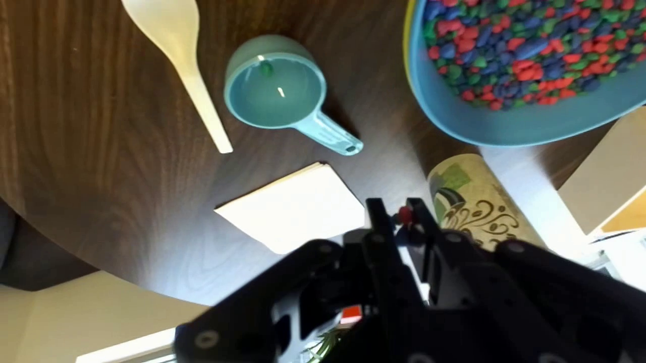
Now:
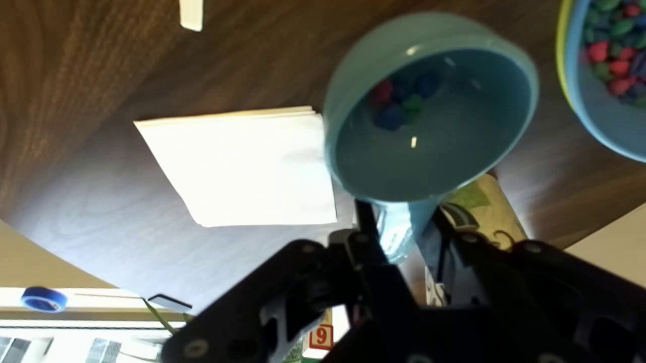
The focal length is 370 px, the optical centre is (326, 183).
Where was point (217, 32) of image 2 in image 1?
[242, 147]
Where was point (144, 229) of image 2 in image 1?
[245, 268]
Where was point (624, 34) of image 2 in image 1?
[479, 79]
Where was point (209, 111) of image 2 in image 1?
[256, 187]
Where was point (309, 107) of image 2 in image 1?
[317, 162]
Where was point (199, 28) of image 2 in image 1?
[231, 150]
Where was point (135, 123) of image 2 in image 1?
[214, 210]
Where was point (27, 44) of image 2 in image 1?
[141, 194]
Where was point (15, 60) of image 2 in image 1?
[137, 203]
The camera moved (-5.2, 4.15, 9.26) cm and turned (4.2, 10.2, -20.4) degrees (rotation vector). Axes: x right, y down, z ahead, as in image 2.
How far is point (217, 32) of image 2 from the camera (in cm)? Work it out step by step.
In image 1: (242, 147)
Lens distortion: small
Corrected for the turn = (242, 147) rotated by (-4.2, -10.2, 20.4) degrees = (186, 132)
Parallax in y = 132 − 32 = 100 px
Pixels from centre = 132 − 183 = -51 px
Depth = (focal length × move down − pixels from centre × move ahead) ÷ parallax = (370 × 4.15 − (-51) × 9.26) ÷ 100 = (1535.5 − (-472.26)) ÷ 100 = 2007.76 ÷ 100 = 20.1 cm
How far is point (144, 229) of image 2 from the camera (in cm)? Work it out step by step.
In image 1: (245, 268)
Lens distortion: small
Corrected for the turn = (245, 268) rotated by (-4.2, -10.2, 20.4) degrees = (139, 254)
Parallax in y = 254 − 229 = 25 px
Pixels from centre = 254 − 183 = 71 px
Depth = (focal length × move down − pixels from centre × move ahead) ÷ parallax = (370 × 4.15 − 71 × 9.26) ÷ 25 = (1535.5 − 657.46) ÷ 25 = 878.04 ÷ 25 = 35.1 cm
